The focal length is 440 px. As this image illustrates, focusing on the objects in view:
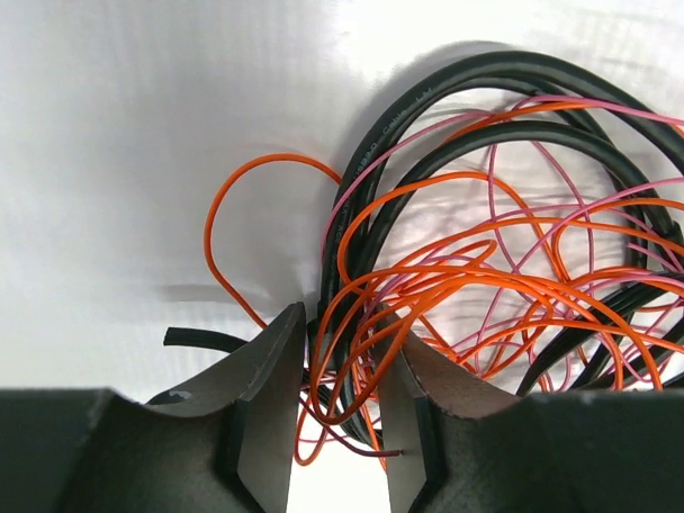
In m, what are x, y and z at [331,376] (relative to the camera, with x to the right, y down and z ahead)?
(-0.004, 0.042, 0.154)

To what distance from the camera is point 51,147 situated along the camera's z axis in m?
0.116

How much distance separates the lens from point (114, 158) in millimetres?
119

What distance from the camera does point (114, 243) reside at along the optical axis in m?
0.131

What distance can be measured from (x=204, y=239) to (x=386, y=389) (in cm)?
6.8

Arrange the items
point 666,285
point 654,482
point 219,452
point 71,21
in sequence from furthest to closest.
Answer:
point 666,285, point 71,21, point 219,452, point 654,482

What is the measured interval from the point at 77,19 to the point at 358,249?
0.295 feet

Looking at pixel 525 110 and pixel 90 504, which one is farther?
pixel 525 110

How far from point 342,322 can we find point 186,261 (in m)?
0.052

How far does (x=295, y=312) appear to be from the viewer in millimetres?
133

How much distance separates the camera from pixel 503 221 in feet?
0.418

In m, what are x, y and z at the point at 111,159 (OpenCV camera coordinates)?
(-0.062, -0.026, 0.119)

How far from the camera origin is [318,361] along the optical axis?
0.477 ft

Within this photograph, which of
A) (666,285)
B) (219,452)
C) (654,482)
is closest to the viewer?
(654,482)

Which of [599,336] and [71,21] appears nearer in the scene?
[71,21]

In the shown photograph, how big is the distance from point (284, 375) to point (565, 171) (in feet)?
0.341

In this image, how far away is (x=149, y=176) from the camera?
12.2cm

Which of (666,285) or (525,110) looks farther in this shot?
(666,285)

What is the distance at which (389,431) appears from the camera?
9.7cm

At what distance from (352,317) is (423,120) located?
62mm

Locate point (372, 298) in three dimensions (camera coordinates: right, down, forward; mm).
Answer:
(9, 13, 136)

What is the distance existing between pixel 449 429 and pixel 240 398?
40mm

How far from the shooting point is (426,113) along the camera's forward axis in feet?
0.396
